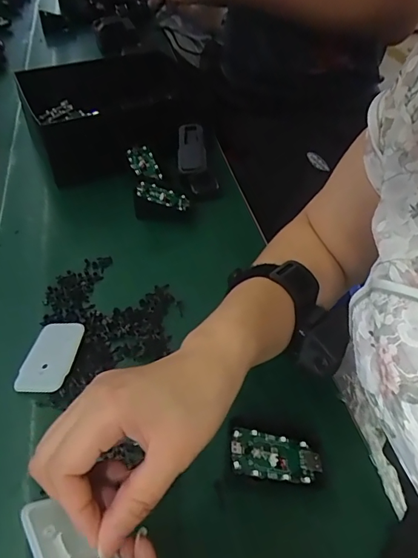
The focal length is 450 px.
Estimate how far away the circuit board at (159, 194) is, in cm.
53.8
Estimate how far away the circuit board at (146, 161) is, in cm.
59.1
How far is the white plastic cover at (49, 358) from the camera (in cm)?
38.8
